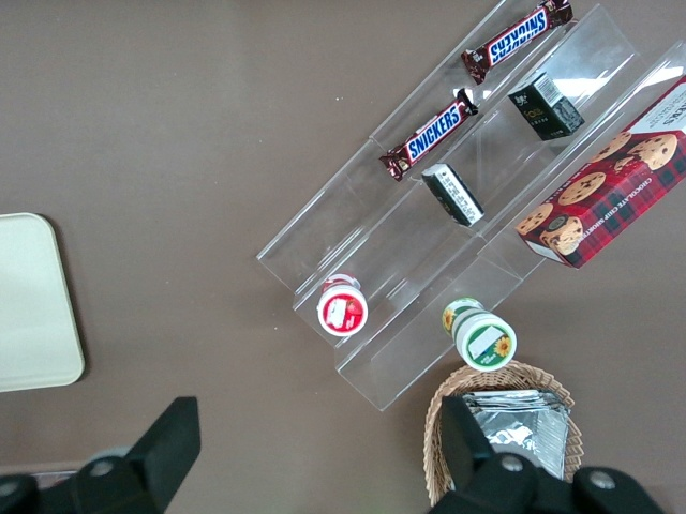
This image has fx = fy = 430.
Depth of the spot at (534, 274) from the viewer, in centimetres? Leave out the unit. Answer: 62
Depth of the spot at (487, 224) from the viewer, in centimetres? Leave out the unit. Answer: 56
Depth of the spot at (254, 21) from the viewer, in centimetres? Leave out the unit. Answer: 55
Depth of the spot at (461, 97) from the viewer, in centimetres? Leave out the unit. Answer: 50
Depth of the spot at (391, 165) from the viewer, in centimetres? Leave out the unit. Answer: 51
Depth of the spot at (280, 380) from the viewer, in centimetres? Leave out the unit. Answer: 64
